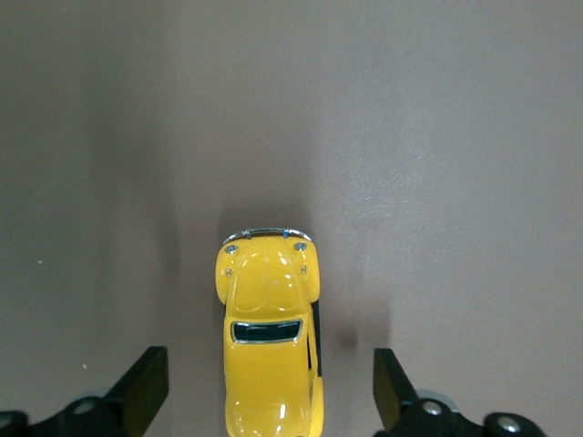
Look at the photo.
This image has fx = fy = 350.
> Find: distance between gripper tips and the yellow beetle car. Answer in m.
Close to 0.046m.
